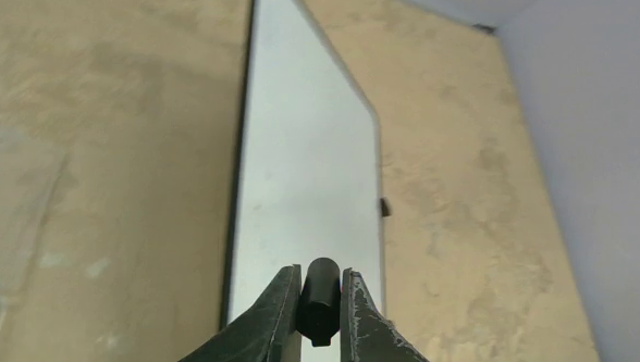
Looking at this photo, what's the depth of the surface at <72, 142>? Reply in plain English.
Along the camera's viewing axis, the surface at <72, 142> is 0.45 m out.
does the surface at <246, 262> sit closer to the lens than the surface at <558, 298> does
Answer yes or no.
yes
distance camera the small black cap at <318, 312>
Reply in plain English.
Along the camera's viewing axis, the small black cap at <318, 312> is 0.12 m out.
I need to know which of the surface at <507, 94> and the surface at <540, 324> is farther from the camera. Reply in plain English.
Of the surface at <507, 94> and the surface at <540, 324>, the camera is farther from the surface at <507, 94>.
